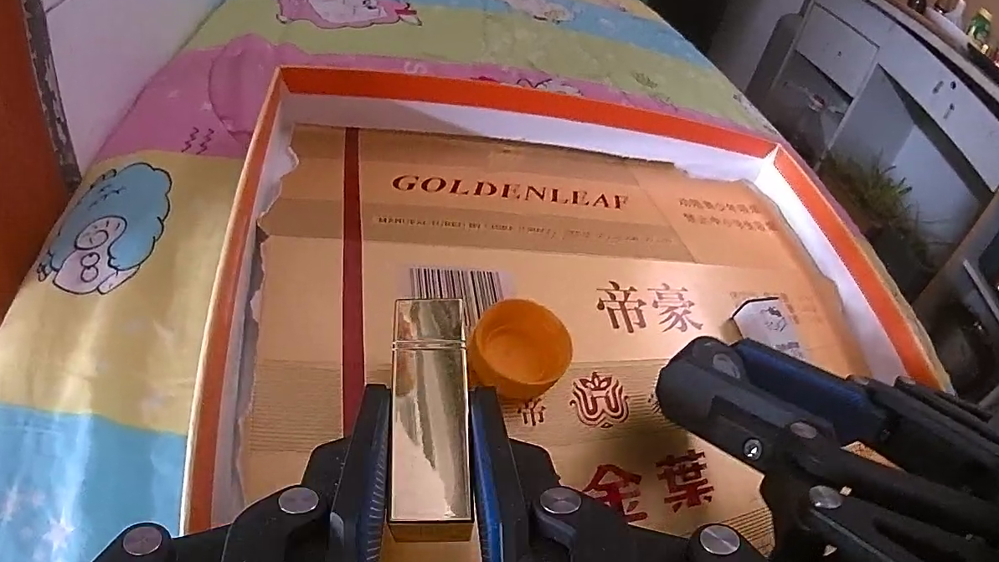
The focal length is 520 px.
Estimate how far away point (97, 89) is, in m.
0.211
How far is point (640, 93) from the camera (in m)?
0.358
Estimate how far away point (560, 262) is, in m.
0.197
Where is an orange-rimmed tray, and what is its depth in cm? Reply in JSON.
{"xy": [227, 280], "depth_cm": 13.6}
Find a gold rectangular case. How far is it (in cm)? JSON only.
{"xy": [429, 412], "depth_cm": 11.5}
